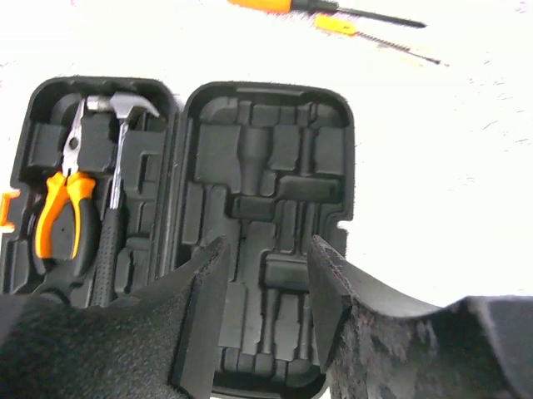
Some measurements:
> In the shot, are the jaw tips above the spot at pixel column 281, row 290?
Yes.
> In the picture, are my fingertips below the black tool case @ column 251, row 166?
Yes.
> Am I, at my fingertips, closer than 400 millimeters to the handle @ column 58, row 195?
Yes.
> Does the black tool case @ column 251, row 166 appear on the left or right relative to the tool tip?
Left.
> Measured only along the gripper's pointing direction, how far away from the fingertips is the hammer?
171 millimeters.
